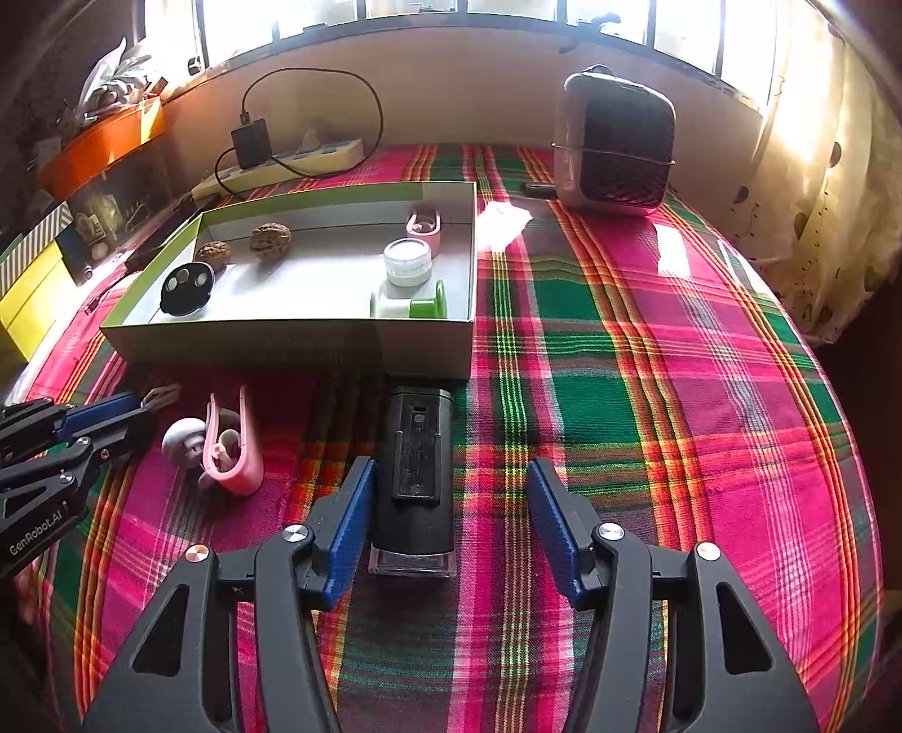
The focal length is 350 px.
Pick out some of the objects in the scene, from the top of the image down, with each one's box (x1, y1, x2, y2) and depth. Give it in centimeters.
- black power adapter: [231, 114, 273, 170], 32.7 cm
- white power strip: [192, 139, 364, 202], 34.1 cm
- shallow green white box: [101, 182, 477, 379], 18.5 cm
- pink clip: [406, 207, 441, 258], 21.1 cm
- walnut: [250, 223, 291, 263], 20.3 cm
- clear round container: [383, 238, 432, 287], 18.2 cm
- walnut: [196, 241, 232, 273], 20.3 cm
- black round object: [161, 262, 215, 316], 18.2 cm
- pink clip: [202, 386, 263, 496], 11.0 cm
- black rectangular device: [369, 387, 456, 577], 10.0 cm

